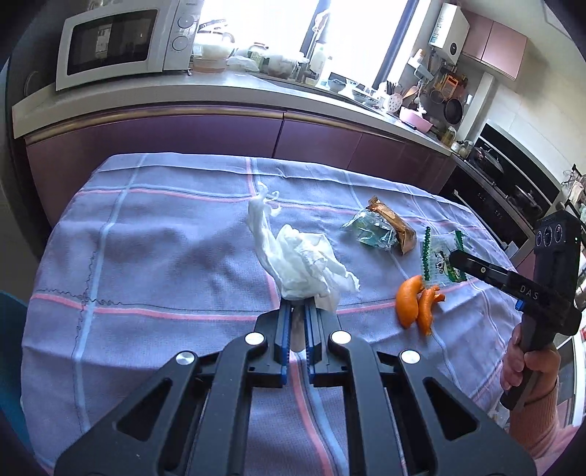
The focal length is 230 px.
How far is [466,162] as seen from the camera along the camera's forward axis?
1.230 meters

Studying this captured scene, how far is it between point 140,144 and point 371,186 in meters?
0.512

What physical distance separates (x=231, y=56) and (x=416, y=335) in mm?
1181

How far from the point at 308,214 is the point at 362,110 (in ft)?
2.335

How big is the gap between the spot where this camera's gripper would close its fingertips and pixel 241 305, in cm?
6.2

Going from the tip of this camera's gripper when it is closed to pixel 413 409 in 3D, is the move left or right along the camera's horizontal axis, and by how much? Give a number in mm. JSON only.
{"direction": "right", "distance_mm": 34}

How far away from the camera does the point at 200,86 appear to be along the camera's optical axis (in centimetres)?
38.3

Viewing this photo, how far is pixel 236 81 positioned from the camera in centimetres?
49.4

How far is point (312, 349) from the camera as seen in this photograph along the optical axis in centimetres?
7.5

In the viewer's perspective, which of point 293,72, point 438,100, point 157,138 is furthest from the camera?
point 438,100

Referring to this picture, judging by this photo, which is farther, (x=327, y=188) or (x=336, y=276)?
(x=327, y=188)

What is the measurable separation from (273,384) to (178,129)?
53.9 cm

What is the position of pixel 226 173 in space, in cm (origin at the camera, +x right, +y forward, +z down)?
(-9.4, 29.0, -8.7)

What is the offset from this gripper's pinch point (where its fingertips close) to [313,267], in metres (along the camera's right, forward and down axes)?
(0.009, -0.016, -0.019)

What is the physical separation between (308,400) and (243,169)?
28.9 cm

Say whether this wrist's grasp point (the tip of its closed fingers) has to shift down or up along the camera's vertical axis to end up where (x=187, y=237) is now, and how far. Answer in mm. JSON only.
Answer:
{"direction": "up", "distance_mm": 34}

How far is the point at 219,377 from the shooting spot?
0.188 feet

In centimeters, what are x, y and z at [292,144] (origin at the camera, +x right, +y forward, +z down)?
(-1.0, 63.1, -27.4)

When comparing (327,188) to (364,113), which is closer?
(327,188)

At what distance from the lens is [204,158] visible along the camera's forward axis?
0.297 metres

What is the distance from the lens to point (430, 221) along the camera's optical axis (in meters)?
0.395

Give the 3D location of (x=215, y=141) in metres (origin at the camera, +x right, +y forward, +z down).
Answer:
(-0.200, 0.505, -0.238)

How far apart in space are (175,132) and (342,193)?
1.316 feet

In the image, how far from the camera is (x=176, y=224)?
0.199 m

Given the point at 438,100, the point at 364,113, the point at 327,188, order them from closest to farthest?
1. the point at 327,188
2. the point at 364,113
3. the point at 438,100

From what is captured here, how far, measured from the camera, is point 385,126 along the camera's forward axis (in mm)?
763

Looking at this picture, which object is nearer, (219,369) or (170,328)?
(219,369)
